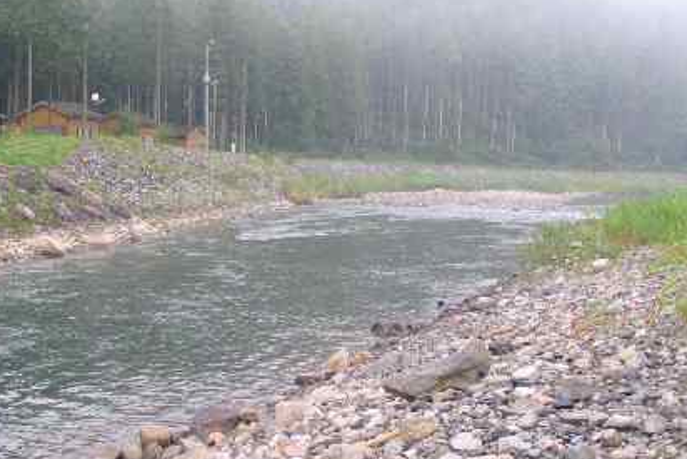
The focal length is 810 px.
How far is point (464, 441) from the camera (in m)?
6.13
